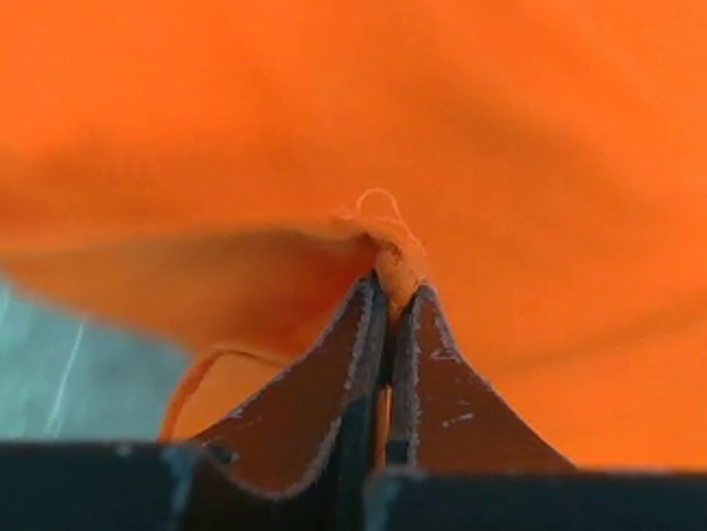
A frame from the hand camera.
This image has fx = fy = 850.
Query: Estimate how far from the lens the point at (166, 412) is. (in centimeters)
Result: about 27.9 centimeters
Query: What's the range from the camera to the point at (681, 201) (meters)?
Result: about 0.320 meters
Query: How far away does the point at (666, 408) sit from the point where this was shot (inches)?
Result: about 13.2 inches
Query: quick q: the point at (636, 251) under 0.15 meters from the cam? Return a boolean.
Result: false
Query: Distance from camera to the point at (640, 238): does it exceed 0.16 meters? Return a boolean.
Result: true
